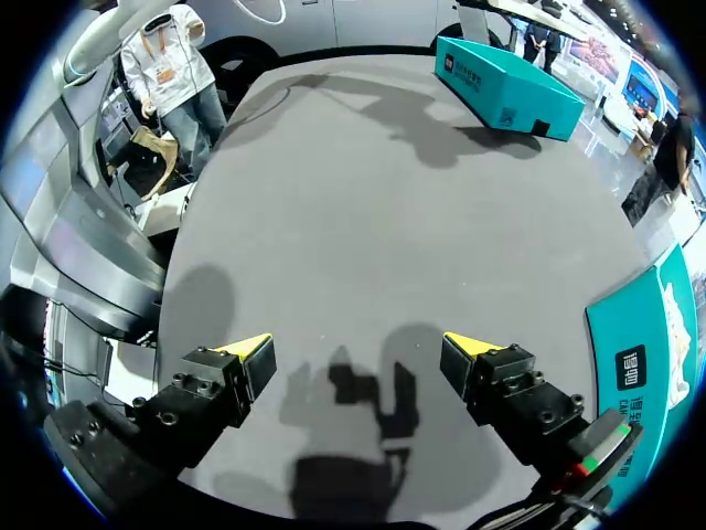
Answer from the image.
- Quick one: depth of the surface at [407, 338], in cm? Leave out the unit.
= 23
- Need depth of the surface at [419, 284] from the camera. [cm] Leave out the unit.
= 25
- Estimate the distance between the camera and the surface at [496, 293]. [cm] Leave out the unit.
= 24
- How far into the scene is the surface at [521, 124], counting from the camera, in cm? Leave out the unit.
= 37
